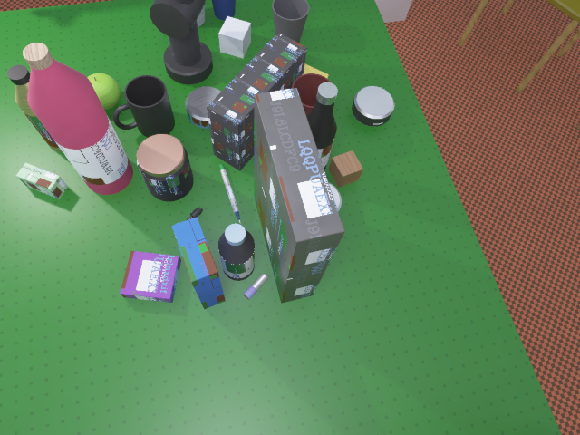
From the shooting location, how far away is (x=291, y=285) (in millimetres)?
663

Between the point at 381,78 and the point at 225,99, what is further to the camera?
the point at 381,78

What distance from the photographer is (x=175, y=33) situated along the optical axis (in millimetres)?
814

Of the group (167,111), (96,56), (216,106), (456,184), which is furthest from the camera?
(456,184)

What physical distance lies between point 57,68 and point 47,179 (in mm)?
268

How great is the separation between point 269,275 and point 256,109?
31.7 centimetres

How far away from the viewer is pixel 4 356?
0.692 metres

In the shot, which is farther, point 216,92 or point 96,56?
point 96,56

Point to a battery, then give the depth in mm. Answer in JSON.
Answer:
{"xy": [256, 286], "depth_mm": 753}

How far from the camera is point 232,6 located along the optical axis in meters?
0.991

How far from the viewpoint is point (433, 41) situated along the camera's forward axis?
7.461ft

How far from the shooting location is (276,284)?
76.2 cm

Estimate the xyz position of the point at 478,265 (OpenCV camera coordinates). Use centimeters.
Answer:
(35.1, 9.0, 81.6)

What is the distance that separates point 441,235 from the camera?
2.742ft

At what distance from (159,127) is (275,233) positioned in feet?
1.187

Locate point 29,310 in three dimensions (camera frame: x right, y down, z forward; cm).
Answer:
(-42.9, 15.3, 72.3)

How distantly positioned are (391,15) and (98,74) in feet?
6.038

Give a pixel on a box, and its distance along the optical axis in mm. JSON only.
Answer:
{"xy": [199, 262], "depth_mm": 601}

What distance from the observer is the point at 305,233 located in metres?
0.492
